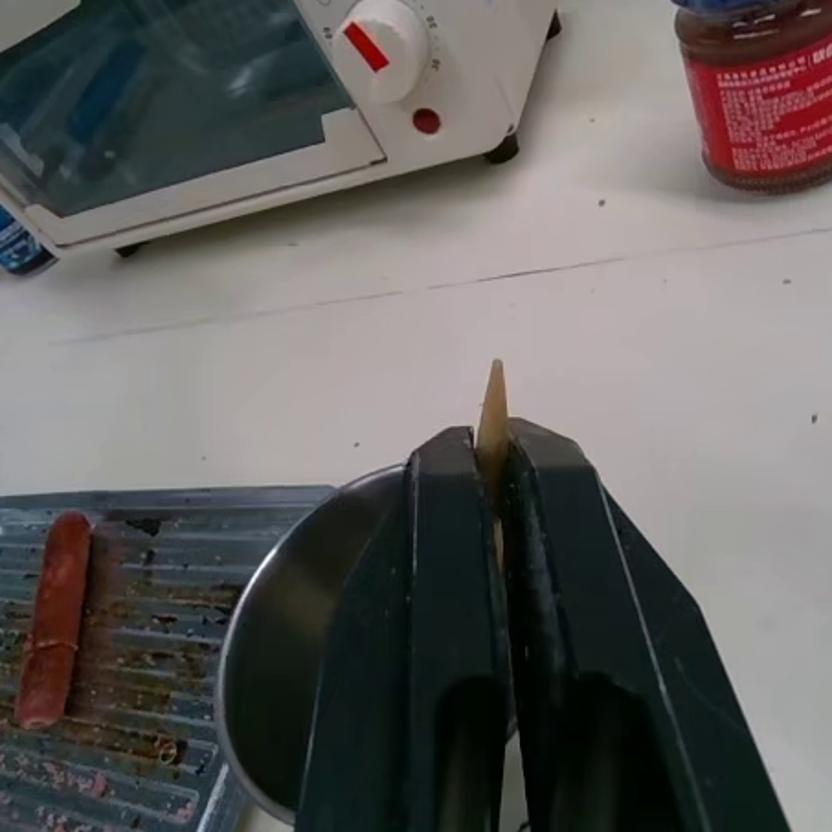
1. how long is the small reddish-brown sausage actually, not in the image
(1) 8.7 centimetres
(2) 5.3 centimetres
(1)
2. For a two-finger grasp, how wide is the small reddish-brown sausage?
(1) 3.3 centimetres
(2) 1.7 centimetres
(2)
